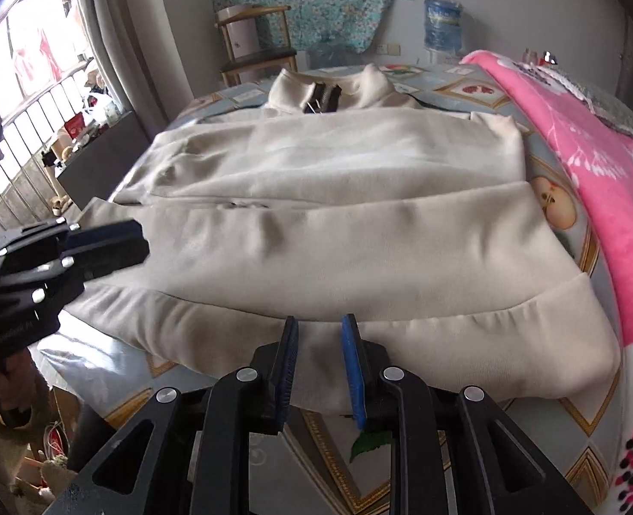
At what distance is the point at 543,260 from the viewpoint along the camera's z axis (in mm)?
110

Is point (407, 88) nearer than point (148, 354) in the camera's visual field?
No

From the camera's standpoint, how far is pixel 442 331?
110 mm

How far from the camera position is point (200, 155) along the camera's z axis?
266 mm

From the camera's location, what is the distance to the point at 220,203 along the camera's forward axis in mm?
195

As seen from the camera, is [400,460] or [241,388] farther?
[241,388]

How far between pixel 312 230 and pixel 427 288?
7.8 centimetres

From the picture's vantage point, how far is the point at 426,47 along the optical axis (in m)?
1.195

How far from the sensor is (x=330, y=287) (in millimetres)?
140

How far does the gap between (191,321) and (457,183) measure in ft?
0.622

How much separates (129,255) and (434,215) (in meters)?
0.183

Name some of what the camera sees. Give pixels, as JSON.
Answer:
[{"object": "bed", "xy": [570, 231]}, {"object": "pink blanket", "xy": [604, 158]}]

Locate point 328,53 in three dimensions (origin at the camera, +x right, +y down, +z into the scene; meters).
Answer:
(0.072, -1.290, 1.316)

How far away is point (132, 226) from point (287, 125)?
20.2 centimetres

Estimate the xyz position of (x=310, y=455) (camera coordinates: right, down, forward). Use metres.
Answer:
(-0.003, 0.094, 0.100)

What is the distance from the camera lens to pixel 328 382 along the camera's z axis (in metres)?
0.109

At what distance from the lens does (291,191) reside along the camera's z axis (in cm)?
18.1

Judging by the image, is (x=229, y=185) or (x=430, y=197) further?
(x=229, y=185)
